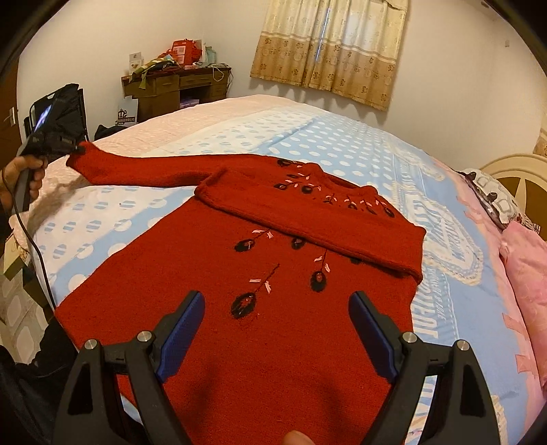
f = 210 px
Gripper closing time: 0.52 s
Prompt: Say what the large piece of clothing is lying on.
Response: It is lying on a bed covered with a pale patterned sheet.

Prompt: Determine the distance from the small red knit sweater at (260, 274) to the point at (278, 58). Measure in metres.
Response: 2.402 m

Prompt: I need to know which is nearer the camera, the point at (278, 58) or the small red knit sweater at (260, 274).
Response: the small red knit sweater at (260, 274)

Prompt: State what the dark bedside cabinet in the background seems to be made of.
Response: It seems to be made of dark brown wood.

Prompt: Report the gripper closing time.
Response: The gripper closing time is 0.52 s.

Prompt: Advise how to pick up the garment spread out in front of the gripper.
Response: Pinch the fabric gently at an edge and lift slowly so it doesn't stretch or snag.

